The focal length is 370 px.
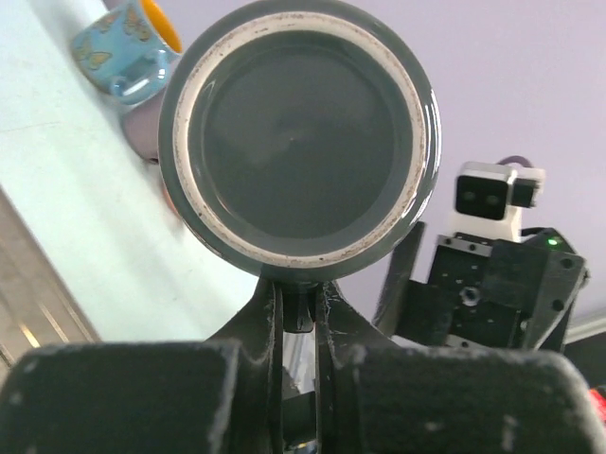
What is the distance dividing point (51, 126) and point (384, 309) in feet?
1.253

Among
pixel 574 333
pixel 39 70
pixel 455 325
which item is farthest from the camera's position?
pixel 574 333

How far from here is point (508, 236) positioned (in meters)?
0.299

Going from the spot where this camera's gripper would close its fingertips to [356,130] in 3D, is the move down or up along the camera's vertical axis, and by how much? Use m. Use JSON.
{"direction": "up", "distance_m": 0.046}

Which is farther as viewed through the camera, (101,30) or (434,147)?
(101,30)

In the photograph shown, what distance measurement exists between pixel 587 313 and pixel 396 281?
28.04 inches

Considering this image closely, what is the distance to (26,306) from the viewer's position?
27.9 cm

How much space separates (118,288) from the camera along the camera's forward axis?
0.374 metres

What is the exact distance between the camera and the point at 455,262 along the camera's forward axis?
0.310m

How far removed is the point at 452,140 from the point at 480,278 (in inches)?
18.04

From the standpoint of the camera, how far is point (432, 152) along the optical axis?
0.105 metres

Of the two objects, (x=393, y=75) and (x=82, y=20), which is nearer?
(x=393, y=75)

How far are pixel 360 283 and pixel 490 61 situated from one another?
1.597 feet

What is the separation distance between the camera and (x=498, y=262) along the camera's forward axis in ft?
0.923

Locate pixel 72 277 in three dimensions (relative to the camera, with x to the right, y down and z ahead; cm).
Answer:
(-20.9, 4.3, 32.8)

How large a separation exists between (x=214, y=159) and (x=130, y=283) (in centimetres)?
33.4

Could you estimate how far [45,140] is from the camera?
368 mm

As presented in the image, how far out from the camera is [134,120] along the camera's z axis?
1.623 ft

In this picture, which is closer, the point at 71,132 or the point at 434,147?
the point at 434,147

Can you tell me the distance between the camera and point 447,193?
71.8 centimetres

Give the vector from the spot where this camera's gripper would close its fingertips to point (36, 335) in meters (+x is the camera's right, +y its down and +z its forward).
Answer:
(-0.202, 0.062, 0.127)

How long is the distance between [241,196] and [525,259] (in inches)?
9.55

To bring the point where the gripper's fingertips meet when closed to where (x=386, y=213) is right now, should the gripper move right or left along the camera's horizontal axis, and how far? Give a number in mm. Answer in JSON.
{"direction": "right", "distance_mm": 25}

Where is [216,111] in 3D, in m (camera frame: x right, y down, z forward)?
(-0.026, -0.034, 0.107)

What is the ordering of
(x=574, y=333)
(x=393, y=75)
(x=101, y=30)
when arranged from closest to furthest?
(x=393, y=75), (x=101, y=30), (x=574, y=333)

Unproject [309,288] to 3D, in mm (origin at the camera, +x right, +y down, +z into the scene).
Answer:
(1, 18, 116)

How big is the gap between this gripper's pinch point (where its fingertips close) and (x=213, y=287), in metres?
0.422
